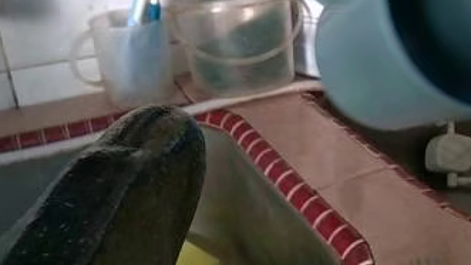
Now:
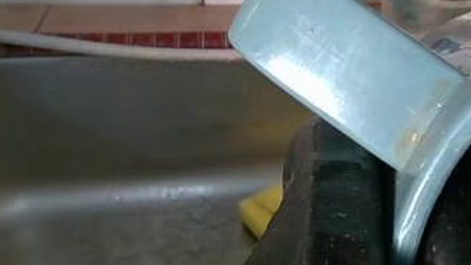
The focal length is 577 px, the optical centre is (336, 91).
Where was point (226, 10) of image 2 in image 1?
[46, 107]
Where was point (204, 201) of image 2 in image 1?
out of view
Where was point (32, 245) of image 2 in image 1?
out of view
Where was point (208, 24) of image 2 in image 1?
[23, 125]
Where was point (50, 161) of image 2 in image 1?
out of view
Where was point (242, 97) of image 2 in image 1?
hidden
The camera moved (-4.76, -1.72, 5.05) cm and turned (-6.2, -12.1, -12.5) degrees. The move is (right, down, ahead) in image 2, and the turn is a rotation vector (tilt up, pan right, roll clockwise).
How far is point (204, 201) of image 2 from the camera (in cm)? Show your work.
Same point in image 1: out of view, so can't triangulate
Estimated depth ≈ 52.7 cm
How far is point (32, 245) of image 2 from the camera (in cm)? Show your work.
Same point in image 1: out of view, so can't triangulate
Estimated depth ≈ 47.3 cm
